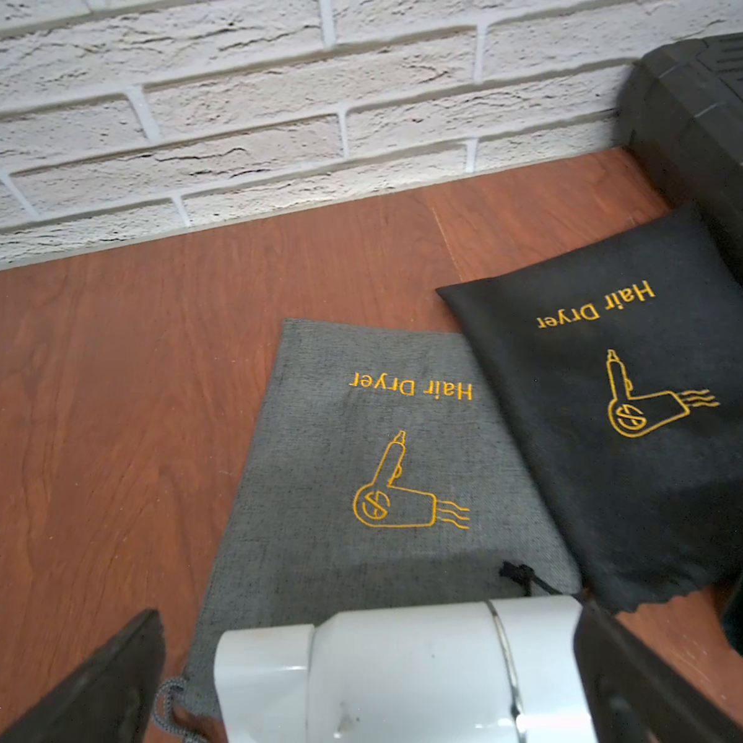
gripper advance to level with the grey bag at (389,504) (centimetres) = 14
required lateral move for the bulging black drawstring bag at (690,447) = right
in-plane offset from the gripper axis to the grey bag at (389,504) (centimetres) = 1 right, 9 down
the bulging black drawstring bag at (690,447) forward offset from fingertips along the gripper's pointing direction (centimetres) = 16
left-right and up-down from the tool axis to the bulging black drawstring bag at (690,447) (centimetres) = 20 right, 7 down
